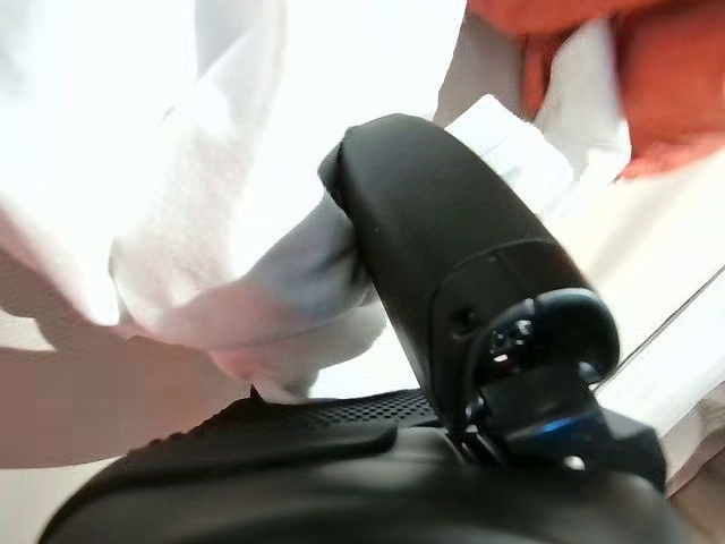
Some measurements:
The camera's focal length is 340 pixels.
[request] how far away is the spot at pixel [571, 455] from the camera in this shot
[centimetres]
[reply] 5.2
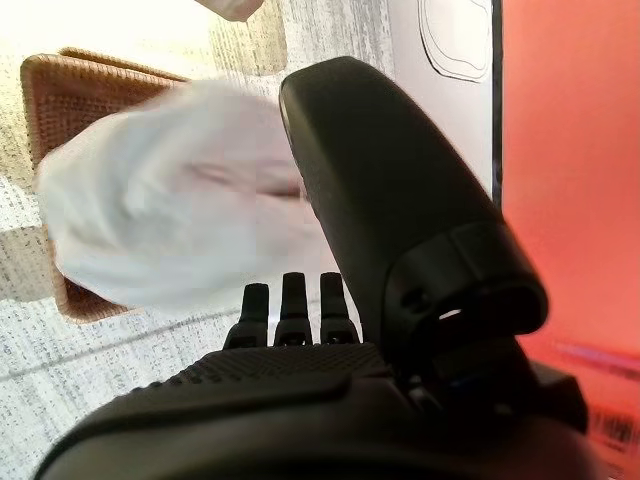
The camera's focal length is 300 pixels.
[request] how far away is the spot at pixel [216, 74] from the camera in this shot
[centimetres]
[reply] 79.7
